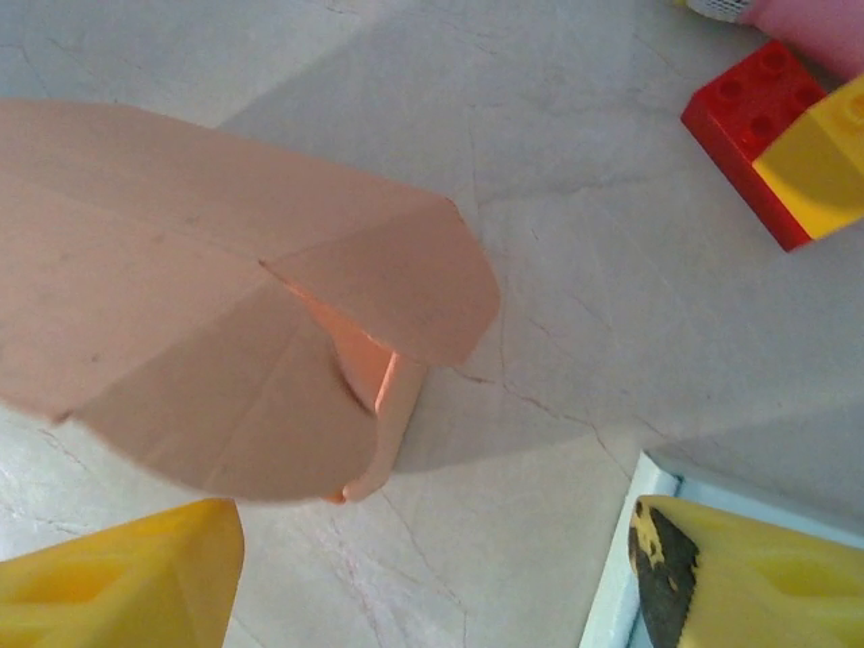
Cropping away the half of the image with the red-and-yellow block at x=812, y=168, which half would be kept, left or right?
=> left
To close up the packing gap between the gripper and the red-and-yellow block at x=812, y=168, which direction should the red-and-yellow block at x=812, y=168 be pushed, as seen from the camera, right or left?
=> left
